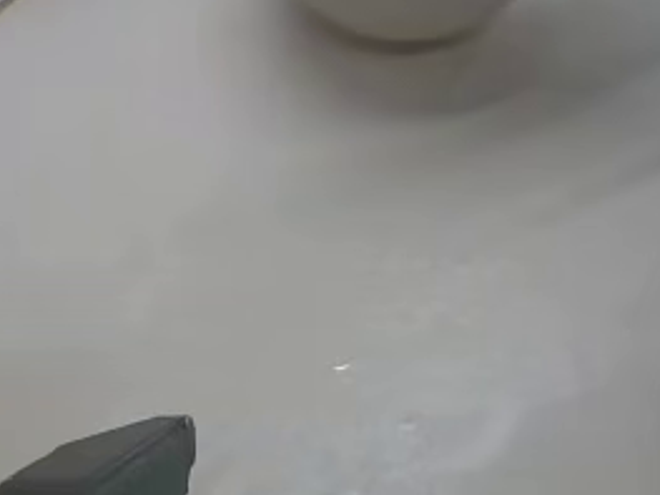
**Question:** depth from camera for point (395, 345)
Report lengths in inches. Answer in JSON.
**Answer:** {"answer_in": 14.2}

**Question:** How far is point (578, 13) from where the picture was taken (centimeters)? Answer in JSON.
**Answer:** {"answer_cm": 44.8}

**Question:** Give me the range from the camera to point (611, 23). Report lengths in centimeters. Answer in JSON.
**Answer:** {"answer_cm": 44.4}

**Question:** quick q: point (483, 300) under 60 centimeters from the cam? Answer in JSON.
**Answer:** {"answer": true}

